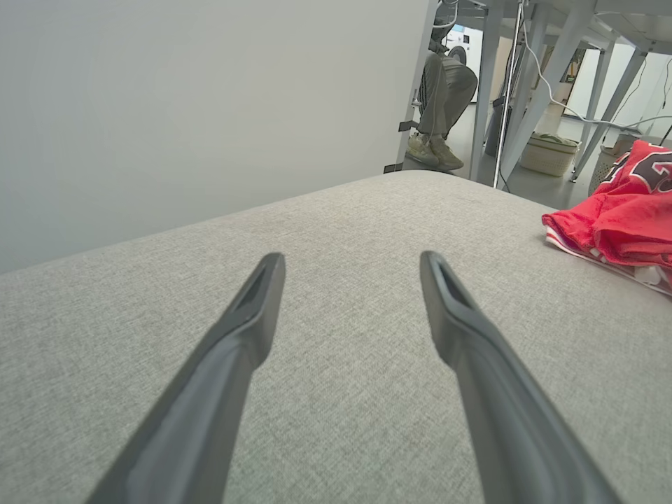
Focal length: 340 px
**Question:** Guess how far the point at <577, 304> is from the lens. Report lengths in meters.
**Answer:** 0.25m.

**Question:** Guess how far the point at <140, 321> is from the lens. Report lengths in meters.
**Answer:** 0.19m.

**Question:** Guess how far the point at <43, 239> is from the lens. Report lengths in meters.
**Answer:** 0.40m.

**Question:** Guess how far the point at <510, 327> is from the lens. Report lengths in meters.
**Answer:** 0.22m.

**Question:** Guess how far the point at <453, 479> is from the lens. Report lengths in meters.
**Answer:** 0.13m.

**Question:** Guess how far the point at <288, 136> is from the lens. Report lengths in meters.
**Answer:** 0.56m.

